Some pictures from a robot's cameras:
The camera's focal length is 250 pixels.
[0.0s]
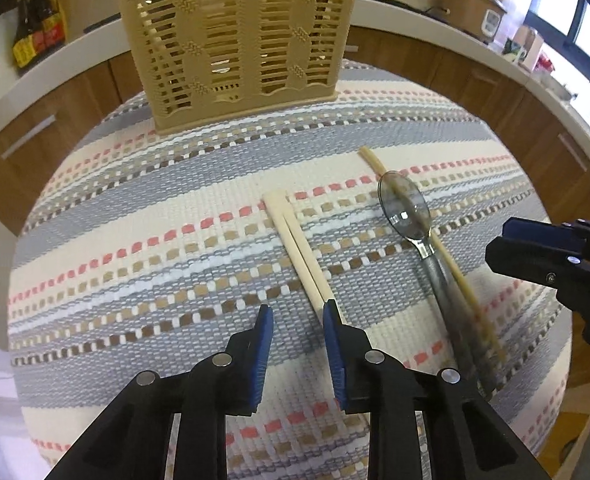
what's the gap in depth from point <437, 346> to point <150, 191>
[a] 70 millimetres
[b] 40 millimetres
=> b
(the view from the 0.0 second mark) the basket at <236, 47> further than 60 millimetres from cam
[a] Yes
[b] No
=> a
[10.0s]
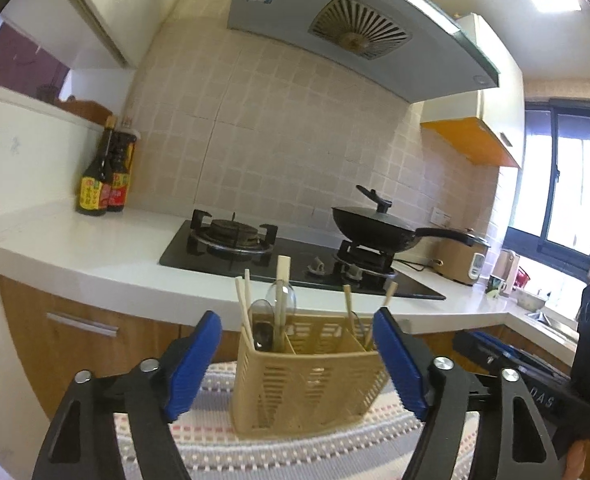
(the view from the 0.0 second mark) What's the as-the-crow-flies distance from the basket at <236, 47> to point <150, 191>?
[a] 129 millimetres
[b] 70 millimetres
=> a
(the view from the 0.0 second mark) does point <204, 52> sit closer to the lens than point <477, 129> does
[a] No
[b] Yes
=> b
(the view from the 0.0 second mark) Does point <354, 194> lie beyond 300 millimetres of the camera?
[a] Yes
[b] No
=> b
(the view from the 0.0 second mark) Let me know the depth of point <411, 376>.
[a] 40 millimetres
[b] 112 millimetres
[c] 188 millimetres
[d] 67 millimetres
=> d
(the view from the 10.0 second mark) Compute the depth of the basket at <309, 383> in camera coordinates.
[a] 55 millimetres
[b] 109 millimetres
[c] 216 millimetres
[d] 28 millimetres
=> c
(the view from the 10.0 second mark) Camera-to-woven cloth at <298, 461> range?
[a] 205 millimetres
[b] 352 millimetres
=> a
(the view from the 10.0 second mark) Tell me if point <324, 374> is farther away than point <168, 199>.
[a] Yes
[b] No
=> b
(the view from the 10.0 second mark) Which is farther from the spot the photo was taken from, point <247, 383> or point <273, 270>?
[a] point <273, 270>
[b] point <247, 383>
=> a
